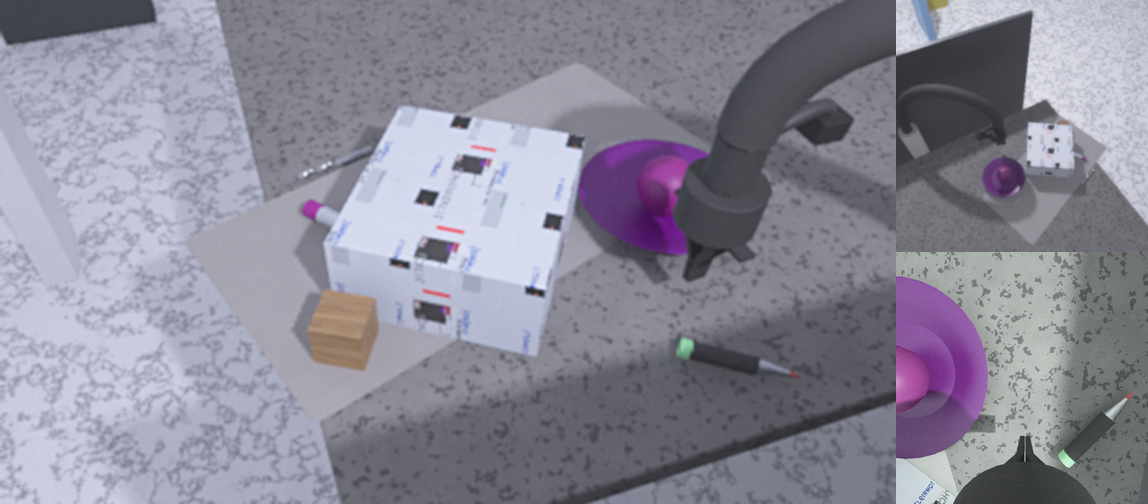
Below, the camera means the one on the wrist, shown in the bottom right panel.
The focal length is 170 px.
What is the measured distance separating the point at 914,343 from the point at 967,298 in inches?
3.11

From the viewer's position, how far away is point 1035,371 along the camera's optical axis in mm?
196

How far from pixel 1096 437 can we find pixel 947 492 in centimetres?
19.6

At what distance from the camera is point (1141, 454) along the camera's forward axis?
20.3cm

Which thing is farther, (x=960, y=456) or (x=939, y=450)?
(x=960, y=456)

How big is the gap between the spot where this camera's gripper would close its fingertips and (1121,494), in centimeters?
15.6

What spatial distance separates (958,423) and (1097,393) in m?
0.163

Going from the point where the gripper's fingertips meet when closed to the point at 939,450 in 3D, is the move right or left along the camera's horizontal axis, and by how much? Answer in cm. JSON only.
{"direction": "left", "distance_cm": 9.5}

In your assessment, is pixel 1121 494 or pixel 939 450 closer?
pixel 939 450

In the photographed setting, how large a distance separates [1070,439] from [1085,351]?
0.352 feet

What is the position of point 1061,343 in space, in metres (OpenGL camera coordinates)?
(0.045, 0.039, -0.191)

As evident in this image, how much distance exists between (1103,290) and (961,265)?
157mm

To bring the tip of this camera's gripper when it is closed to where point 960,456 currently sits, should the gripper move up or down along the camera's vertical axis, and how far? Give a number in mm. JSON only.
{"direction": "down", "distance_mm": 34}

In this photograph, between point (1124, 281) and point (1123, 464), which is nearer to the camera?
point (1124, 281)

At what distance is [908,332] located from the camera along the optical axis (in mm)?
190

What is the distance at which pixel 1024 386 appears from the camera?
0.198 metres

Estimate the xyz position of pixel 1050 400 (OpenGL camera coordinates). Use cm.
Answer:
(3.4, -2.7, -19.9)

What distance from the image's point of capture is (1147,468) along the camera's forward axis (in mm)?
488

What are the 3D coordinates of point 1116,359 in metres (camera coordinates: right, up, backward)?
(0.107, 0.021, -0.191)

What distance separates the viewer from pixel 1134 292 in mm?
182

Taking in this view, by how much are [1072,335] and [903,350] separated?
17.1 cm

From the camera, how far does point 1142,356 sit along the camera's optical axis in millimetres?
189

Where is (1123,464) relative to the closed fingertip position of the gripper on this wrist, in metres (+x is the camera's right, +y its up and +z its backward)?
(0.122, -0.042, -0.049)

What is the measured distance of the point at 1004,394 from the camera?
0.201m

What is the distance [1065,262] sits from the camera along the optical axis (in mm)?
180
